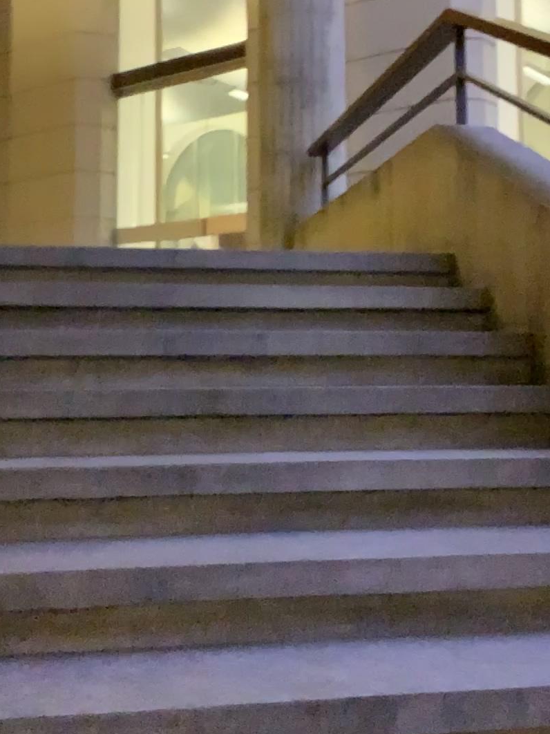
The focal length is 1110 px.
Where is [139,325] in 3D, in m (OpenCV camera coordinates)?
(-0.38, -0.12, 3.13)

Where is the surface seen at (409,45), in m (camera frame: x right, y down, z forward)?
(0.55, -1.31, 4.42)

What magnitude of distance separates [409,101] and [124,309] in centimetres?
187

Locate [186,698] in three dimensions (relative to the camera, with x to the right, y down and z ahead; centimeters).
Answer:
(-13, 49, 172)

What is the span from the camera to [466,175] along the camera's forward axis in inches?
145

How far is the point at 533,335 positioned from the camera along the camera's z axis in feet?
10.5

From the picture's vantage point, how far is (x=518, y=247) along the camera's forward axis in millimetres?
3314

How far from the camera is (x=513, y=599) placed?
2203 mm

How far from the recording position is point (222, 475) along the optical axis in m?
2.52

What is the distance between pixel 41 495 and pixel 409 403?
981mm

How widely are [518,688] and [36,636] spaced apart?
0.82 meters

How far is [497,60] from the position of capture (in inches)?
154

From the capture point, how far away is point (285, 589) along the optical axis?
83.9 inches

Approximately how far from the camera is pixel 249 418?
277 centimetres

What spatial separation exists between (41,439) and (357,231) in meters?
2.44

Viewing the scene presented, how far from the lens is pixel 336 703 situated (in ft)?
5.82
